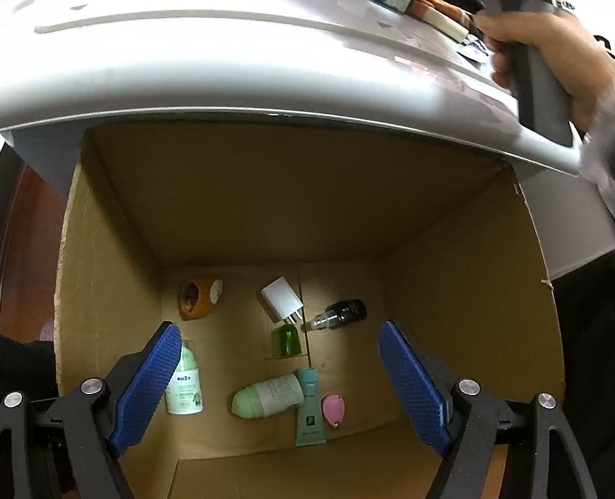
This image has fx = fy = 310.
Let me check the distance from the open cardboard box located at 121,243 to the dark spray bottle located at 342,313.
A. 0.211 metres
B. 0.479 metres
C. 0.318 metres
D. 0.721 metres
C
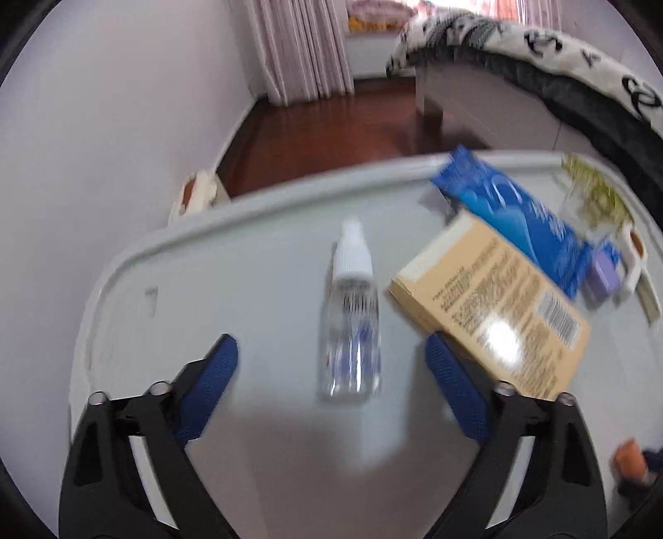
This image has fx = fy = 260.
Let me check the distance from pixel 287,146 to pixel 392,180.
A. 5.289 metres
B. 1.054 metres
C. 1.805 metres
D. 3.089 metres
B
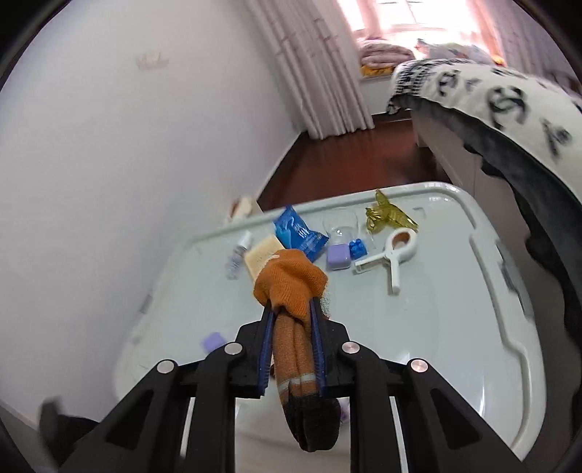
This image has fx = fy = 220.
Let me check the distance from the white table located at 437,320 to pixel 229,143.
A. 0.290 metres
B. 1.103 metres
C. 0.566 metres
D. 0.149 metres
B
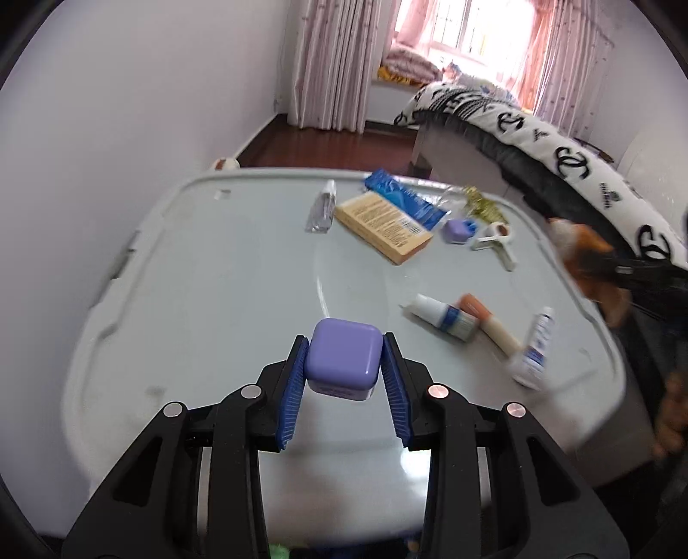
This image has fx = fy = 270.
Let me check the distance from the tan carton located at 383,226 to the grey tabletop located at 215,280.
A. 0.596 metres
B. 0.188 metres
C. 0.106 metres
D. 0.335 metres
B
